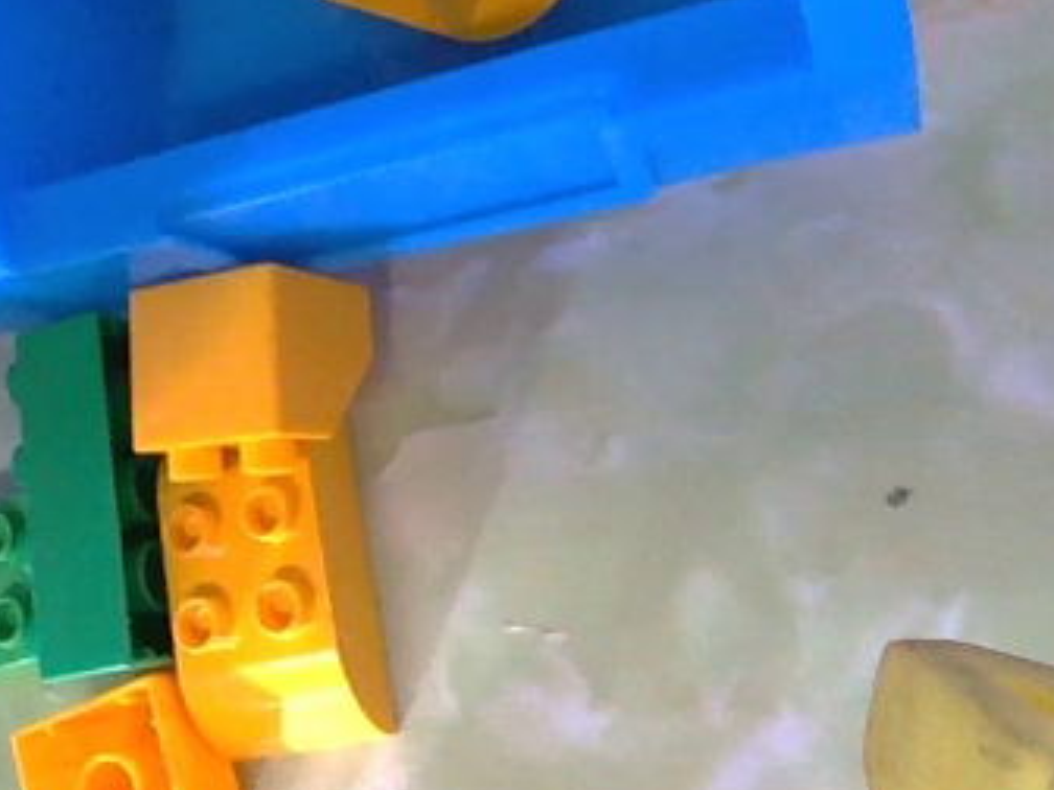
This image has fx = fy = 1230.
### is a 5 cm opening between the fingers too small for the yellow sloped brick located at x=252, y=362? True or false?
False

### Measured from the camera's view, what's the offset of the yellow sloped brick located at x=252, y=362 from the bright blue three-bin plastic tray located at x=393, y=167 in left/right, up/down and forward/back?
Left by 2.3 cm, then down by 3.1 cm, then forward by 1.9 cm

